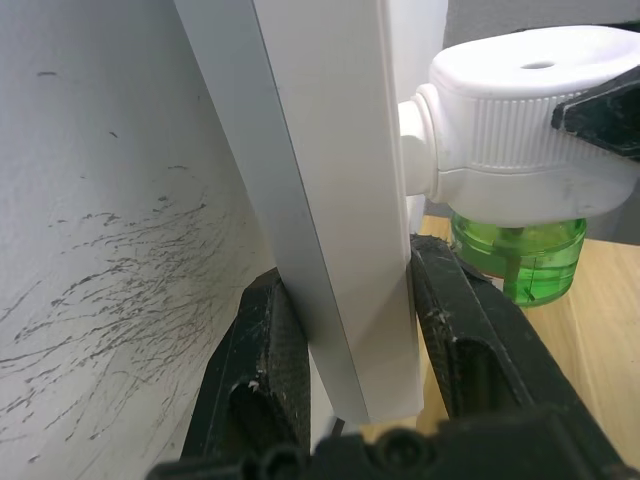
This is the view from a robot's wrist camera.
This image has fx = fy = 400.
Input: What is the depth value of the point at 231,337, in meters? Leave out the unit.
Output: 0.071
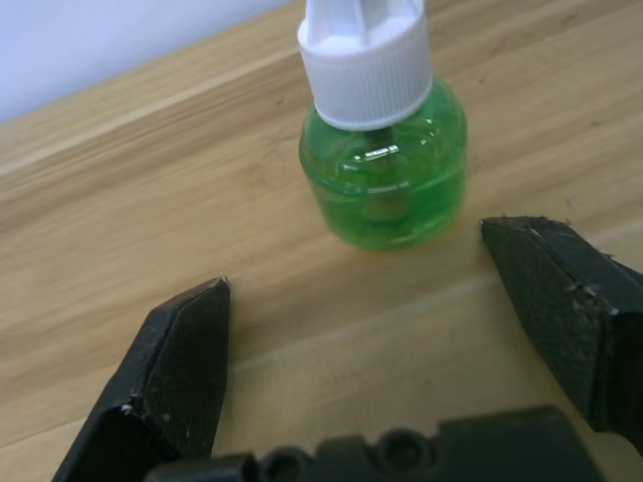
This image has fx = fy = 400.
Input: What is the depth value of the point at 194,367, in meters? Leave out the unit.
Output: 0.079
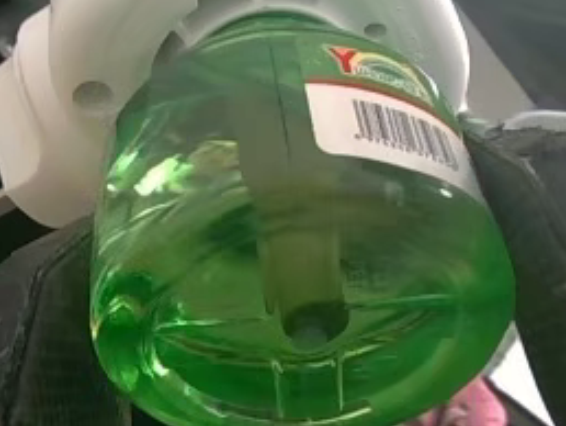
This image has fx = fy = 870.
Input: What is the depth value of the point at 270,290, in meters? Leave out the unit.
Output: 0.084
